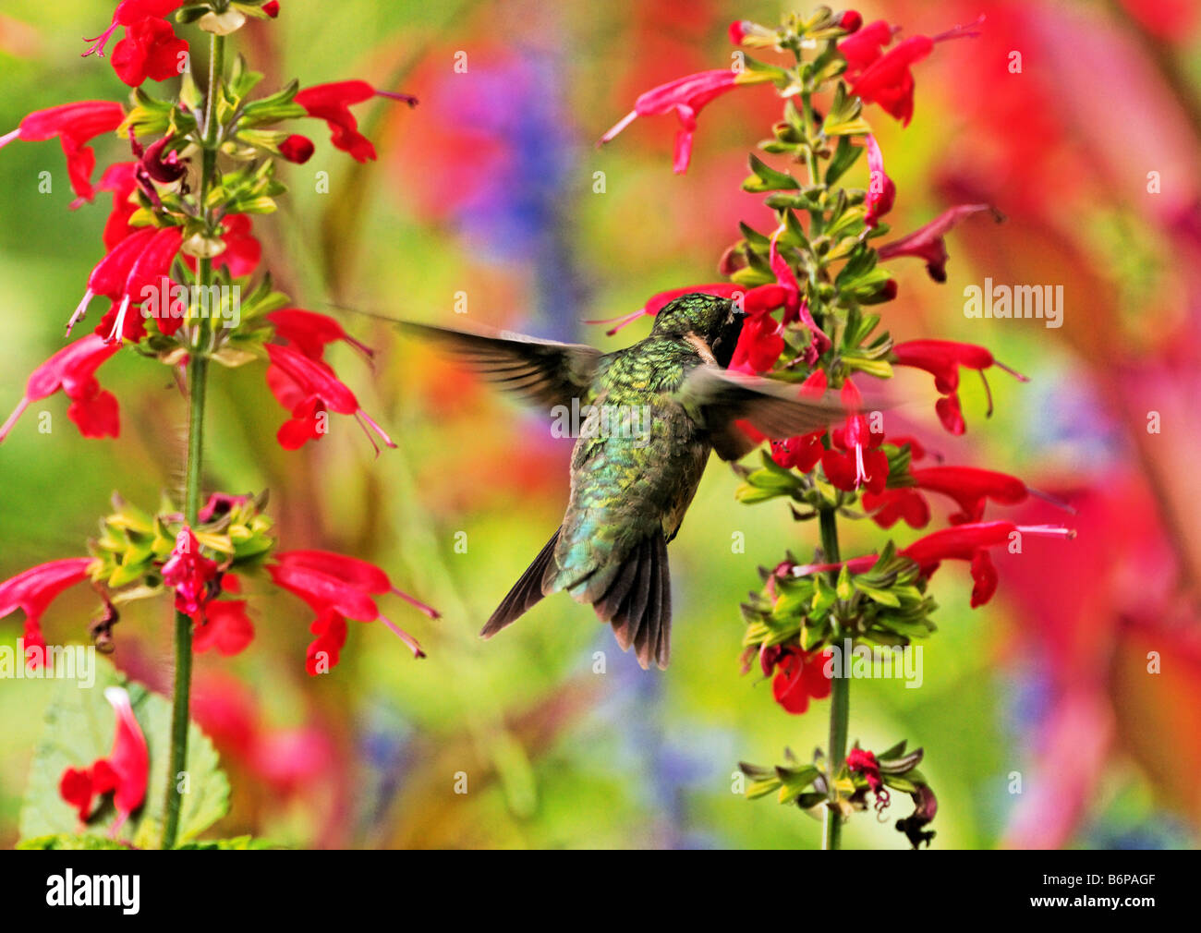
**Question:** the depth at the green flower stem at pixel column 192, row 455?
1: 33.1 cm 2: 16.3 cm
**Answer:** 1: 33.1 cm

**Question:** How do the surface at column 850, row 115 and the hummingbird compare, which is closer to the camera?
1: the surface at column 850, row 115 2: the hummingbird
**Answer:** 1: the surface at column 850, row 115

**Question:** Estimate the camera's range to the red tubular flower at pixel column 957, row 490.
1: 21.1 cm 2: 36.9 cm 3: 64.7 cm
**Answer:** 2: 36.9 cm

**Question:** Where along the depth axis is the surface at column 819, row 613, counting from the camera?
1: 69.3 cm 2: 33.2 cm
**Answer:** 2: 33.2 cm

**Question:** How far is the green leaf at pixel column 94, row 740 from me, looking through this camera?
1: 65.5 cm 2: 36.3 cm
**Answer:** 2: 36.3 cm

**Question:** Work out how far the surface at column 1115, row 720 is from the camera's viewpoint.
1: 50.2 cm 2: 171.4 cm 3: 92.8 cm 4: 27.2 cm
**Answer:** 1: 50.2 cm

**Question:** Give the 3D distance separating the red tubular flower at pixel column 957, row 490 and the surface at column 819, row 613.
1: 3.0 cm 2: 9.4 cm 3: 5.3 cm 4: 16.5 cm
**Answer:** 3: 5.3 cm

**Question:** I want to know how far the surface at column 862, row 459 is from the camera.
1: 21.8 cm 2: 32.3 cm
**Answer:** 2: 32.3 cm

